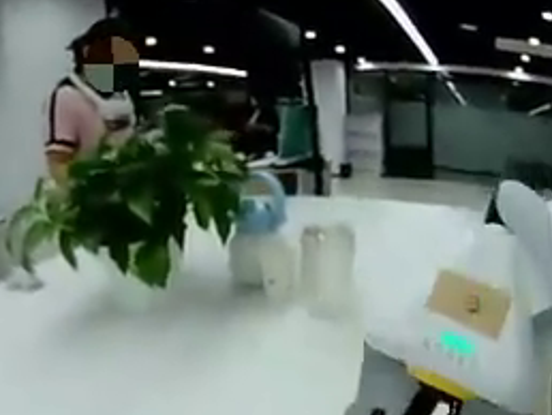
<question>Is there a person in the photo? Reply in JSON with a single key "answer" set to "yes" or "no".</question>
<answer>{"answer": "yes"}</answer>
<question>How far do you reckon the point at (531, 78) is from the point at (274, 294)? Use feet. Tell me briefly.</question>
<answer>Approximately 16.3 feet.</answer>
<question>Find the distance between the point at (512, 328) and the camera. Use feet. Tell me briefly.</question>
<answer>Roughly 0.4 feet from the viewpoint.</answer>
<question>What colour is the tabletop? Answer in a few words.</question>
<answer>White</answer>
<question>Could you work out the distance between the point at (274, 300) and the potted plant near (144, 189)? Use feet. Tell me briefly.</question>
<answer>1.0 feet or so.</answer>
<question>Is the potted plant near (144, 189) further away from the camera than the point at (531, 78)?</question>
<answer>No</answer>
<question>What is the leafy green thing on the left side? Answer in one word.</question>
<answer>Plant</answer>
